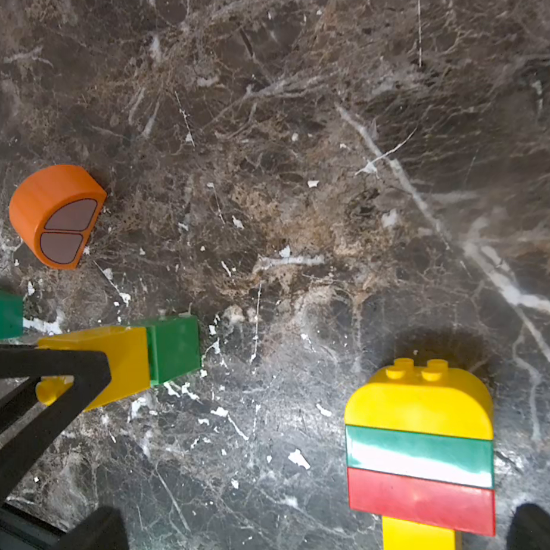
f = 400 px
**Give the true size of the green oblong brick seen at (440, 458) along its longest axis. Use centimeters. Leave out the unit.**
6.2

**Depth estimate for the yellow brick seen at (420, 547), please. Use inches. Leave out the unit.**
7.0

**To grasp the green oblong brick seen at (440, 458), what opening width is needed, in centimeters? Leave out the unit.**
1.8

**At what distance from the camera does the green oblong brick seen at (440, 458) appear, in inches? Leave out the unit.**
6.7

